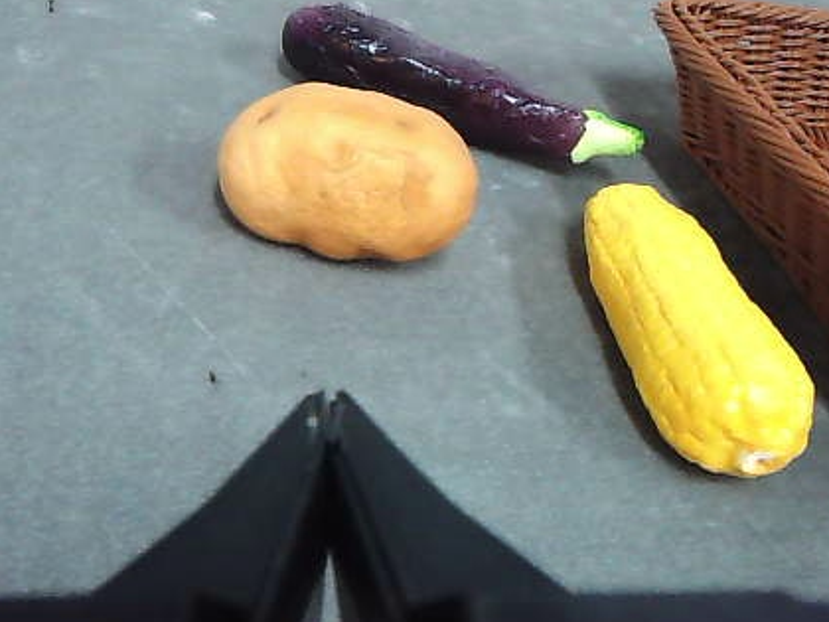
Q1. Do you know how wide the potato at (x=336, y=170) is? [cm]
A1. Best guess: 6 cm.

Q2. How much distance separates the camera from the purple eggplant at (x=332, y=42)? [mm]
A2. That's 410 mm.

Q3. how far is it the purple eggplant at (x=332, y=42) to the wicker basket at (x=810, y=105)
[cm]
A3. Estimated: 26 cm.

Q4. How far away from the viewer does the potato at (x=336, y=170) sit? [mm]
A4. Depth: 299 mm.

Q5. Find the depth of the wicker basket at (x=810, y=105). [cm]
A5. Approximately 48 cm.

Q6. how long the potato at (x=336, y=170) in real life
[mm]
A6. Somewhere around 92 mm.

